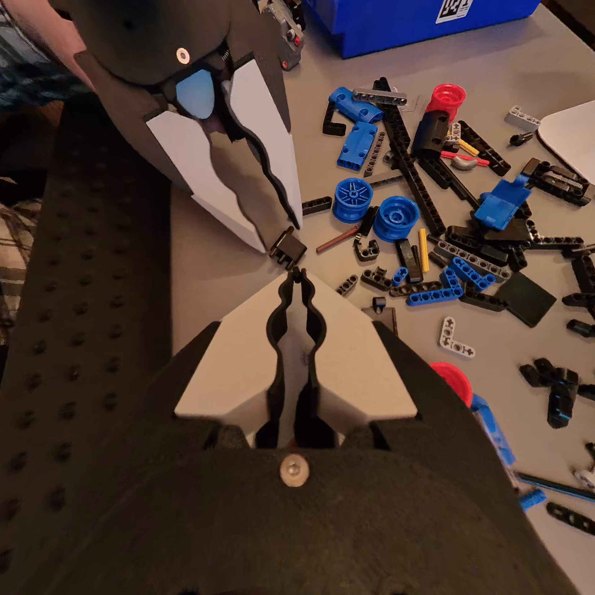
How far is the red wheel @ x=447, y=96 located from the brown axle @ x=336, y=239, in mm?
200 mm
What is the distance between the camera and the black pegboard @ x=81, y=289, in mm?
175 mm
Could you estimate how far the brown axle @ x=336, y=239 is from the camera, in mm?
203 mm
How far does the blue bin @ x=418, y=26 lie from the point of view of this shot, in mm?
292 mm
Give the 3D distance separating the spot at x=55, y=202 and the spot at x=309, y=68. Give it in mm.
301 mm
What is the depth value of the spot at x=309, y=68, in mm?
296 mm
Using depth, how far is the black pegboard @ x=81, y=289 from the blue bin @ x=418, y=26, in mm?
443 mm
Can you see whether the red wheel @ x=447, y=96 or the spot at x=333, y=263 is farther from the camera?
the red wheel @ x=447, y=96
